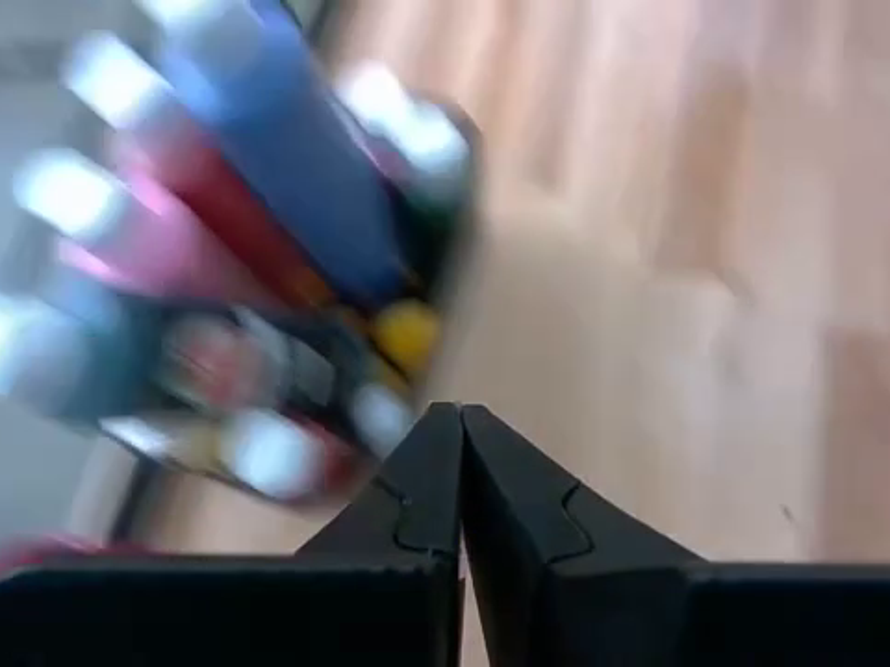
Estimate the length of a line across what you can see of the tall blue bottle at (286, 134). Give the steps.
True size ≈ 4.3 cm
Endpoints: (239, 169), (330, 102)
Size in the image = √((330 - 239)² + (169 - 102)²) = 113 px
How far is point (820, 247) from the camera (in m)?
0.29
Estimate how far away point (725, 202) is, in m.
0.31
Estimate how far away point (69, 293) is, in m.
0.17
